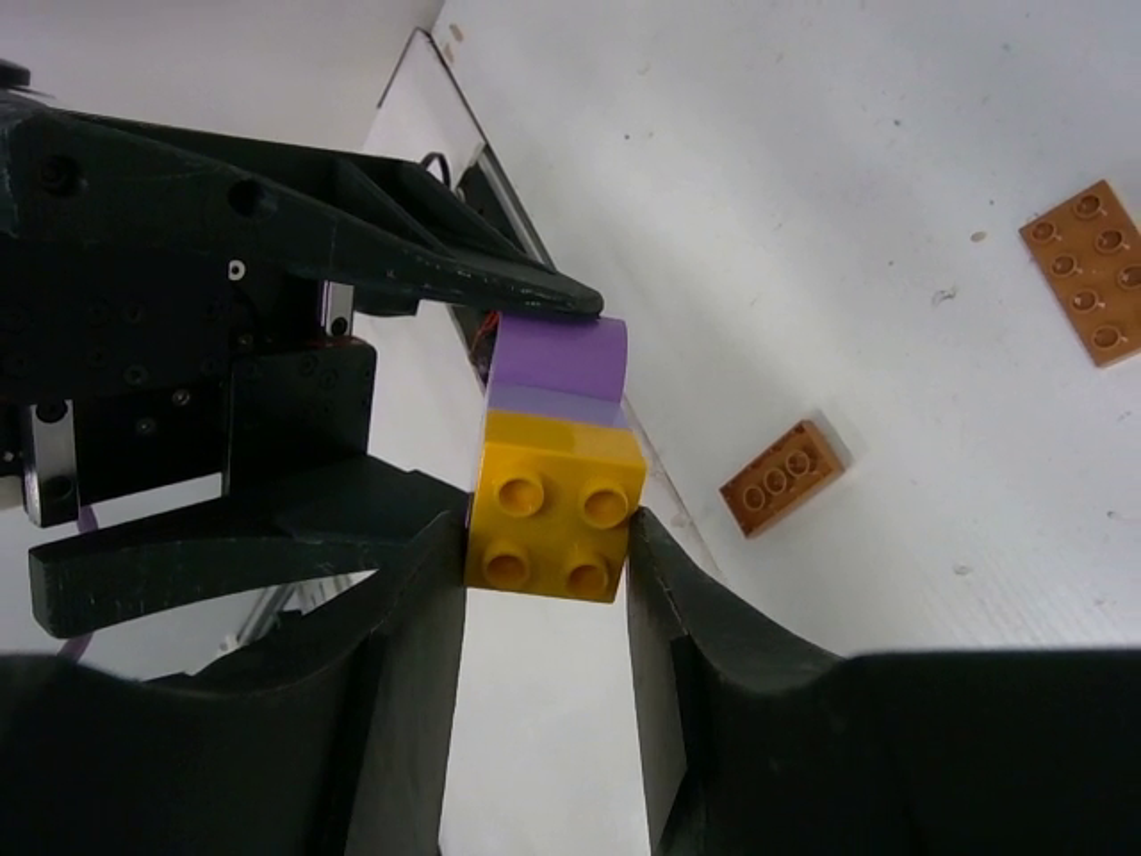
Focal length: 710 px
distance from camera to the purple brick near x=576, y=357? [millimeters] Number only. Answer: 174
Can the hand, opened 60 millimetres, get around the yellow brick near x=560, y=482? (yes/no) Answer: Yes
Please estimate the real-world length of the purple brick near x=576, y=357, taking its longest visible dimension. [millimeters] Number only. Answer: 32
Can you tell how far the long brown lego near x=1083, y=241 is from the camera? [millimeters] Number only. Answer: 264
